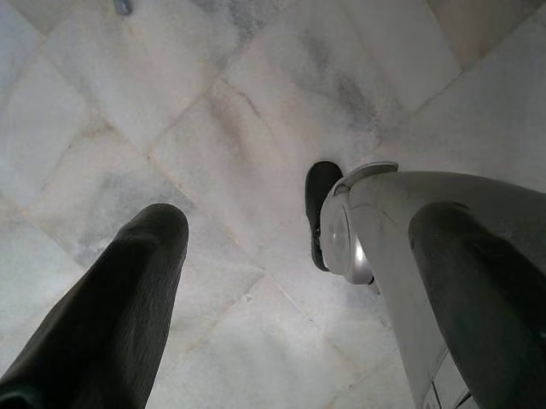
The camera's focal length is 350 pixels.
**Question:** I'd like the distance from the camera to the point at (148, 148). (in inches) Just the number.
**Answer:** 23.9

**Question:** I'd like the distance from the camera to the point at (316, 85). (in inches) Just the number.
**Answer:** 22.9

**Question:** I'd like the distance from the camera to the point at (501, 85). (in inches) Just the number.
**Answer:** 22.5

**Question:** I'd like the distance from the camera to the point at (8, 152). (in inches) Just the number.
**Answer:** 24.4

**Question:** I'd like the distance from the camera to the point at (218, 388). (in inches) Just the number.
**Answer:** 25.8

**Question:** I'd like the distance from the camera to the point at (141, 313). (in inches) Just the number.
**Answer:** 2.6

